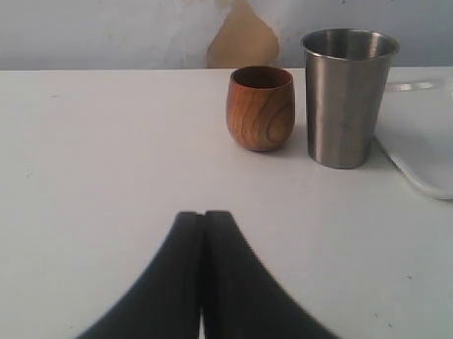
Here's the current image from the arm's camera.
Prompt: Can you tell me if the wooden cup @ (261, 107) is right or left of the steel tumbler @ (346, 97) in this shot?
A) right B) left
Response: B

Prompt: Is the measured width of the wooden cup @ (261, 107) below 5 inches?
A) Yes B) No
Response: A

